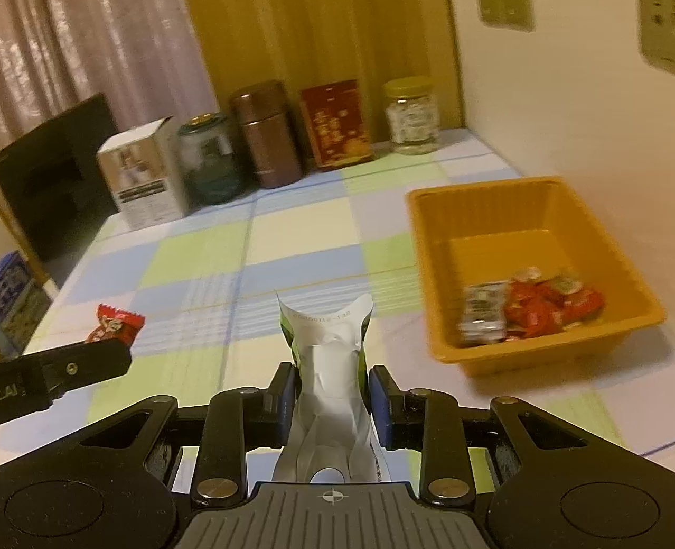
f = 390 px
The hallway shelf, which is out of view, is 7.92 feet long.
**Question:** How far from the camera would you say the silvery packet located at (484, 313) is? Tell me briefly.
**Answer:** Estimated at 0.346m.

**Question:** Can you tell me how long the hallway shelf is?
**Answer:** The hallway shelf is 7.92 feet long.

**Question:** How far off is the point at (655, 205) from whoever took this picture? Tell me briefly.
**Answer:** Maybe 0.295m.

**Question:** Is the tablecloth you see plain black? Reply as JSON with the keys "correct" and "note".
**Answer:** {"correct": false, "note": "The tablecloth is not plain black; it has a pastel check pattern."}

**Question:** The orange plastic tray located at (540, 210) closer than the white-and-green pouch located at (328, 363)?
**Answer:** No.

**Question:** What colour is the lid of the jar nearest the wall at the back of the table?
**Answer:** The lid is yellow.

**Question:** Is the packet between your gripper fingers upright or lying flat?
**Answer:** Upright

